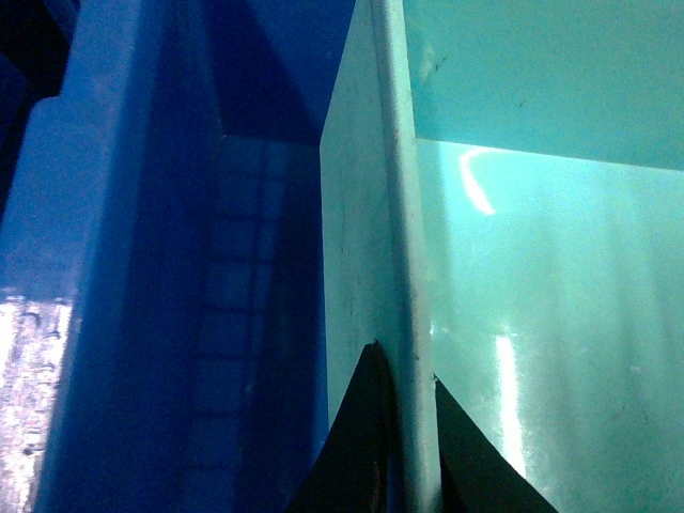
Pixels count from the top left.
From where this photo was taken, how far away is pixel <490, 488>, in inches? 2.4 in
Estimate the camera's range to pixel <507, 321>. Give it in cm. 19.0 cm
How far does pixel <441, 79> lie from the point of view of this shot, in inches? 6.5 in
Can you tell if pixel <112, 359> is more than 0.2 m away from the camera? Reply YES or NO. NO
